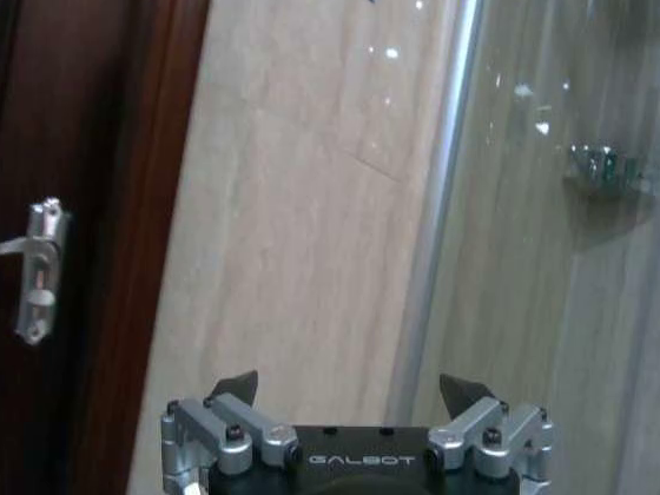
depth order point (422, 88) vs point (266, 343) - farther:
point (422, 88)
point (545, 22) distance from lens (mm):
764
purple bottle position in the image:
Not in the image.
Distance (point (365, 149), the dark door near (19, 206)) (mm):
485
